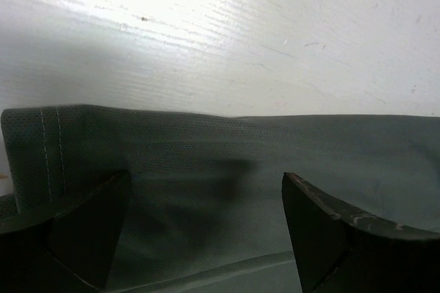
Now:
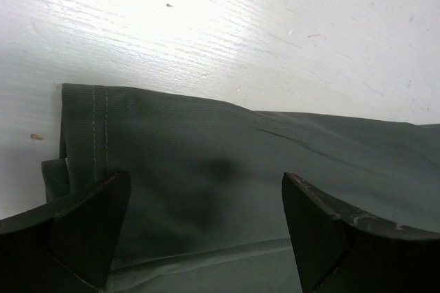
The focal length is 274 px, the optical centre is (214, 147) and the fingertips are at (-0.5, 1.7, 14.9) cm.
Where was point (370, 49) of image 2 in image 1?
[373, 55]
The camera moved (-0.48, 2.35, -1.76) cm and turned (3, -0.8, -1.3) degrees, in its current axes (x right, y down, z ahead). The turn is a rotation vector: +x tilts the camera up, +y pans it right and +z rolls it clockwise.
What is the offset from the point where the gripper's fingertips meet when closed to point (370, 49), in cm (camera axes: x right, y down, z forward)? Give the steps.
Same point in image 1: (373, 55)
Lens distortion: small
Corrected for the turn = (373, 55) rotated by (-3, 0.8, 1.3) degrees = (377, 74)
Parallax in y = 74 - 49 = 25 px
Pixels from centre = 74 - 147 = -73 px
Depth = (focal length * move down - pixels from centre * move ahead) / parallax = (274 * 2.35 - (-73) * (-1.76)) / 25 = (643.9 - 128.48) / 25 = 515.42 / 25 = 20.6 cm
Right of the camera ~ 11.9 cm
Down from the camera ~ -7.5 cm
From the fingertips = (right, down, depth) - fingertips = (11.9, -7.5, 20.6) - (-0.5, 1.7, 14.9) = (12.4, -9.2, 5.7) cm
If I closed now, would that point be between the fingertips? no
